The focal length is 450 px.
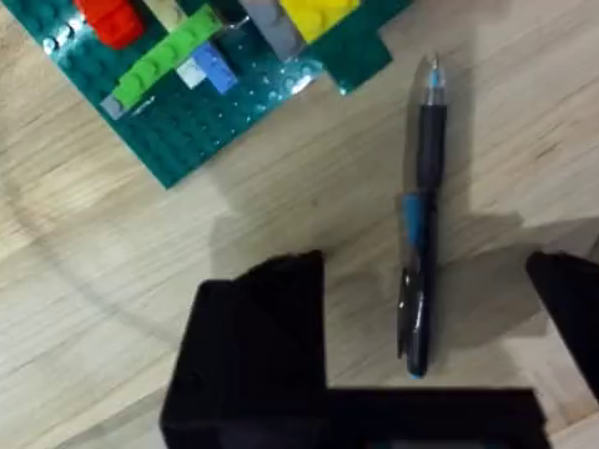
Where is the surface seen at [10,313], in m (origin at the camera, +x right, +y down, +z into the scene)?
(-0.134, 0.041, 0.218)

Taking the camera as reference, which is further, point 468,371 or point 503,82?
point 468,371

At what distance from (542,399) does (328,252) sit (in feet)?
0.46

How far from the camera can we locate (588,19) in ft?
0.57

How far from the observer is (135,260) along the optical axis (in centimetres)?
20.9

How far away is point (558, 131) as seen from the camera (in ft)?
0.62

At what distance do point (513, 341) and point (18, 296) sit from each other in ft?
0.78

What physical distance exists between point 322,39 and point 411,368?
0.523 ft

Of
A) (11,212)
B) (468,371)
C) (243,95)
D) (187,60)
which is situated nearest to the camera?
(187,60)

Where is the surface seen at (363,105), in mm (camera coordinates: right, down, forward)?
(26, -49, 186)

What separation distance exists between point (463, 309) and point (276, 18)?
0.16m

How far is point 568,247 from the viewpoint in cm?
20.4

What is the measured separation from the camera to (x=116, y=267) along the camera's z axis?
0.688ft

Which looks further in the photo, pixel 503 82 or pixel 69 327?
pixel 69 327

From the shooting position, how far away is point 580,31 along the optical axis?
0.17 metres

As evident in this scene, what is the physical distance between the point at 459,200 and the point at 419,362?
7.9 centimetres

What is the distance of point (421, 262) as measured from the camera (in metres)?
0.20

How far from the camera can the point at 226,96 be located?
0.18m

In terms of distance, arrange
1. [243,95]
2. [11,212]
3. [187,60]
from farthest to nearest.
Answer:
[11,212] > [243,95] > [187,60]

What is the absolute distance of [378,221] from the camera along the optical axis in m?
0.20

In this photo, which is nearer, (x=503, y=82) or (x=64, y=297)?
(x=503, y=82)

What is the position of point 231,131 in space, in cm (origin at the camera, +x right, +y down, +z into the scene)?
(-2.7, -3.8, 18.6)
